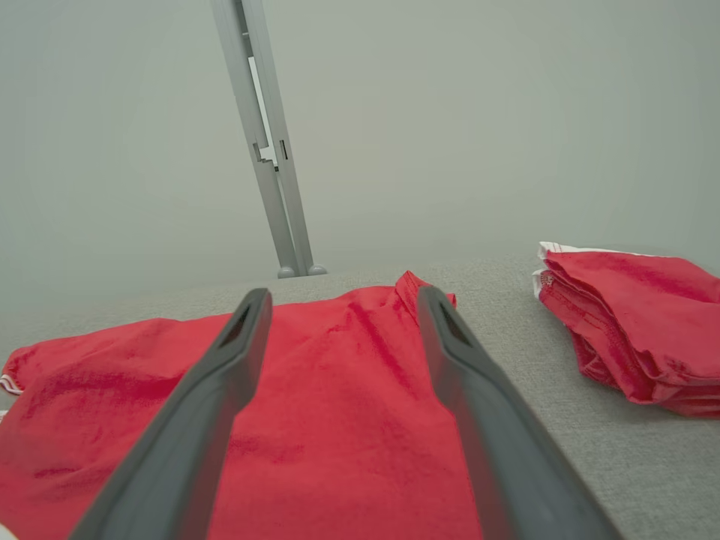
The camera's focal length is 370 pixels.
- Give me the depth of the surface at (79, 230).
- 750 mm
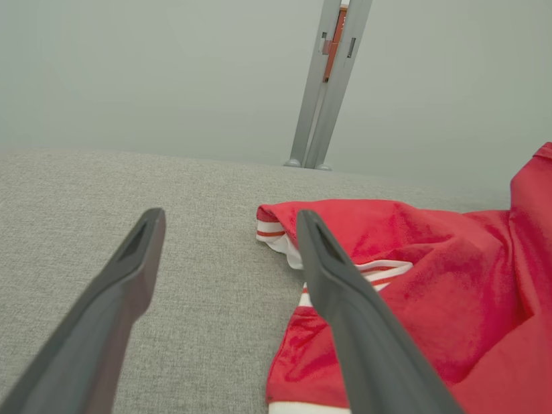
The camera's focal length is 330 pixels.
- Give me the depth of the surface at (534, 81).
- 719 mm
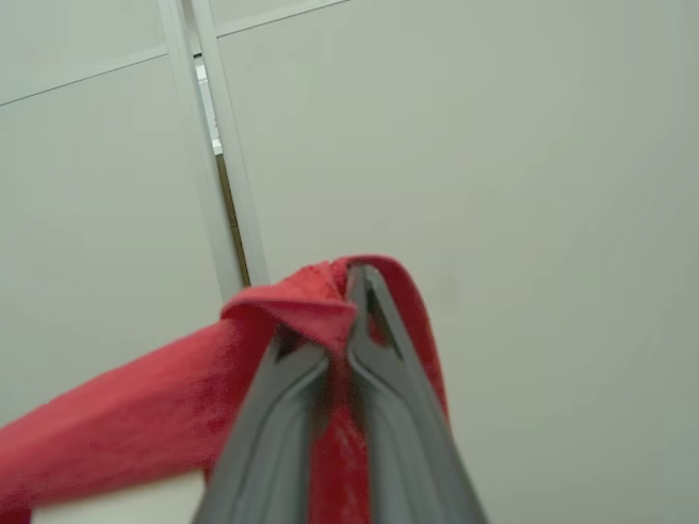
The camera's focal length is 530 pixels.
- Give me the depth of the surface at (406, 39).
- 825 mm
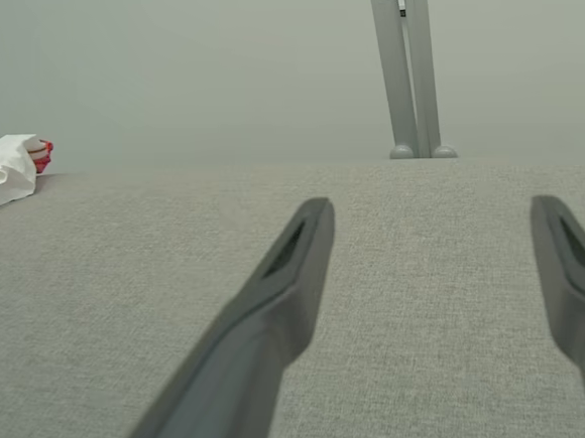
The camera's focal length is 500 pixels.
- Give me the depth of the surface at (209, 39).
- 789 mm
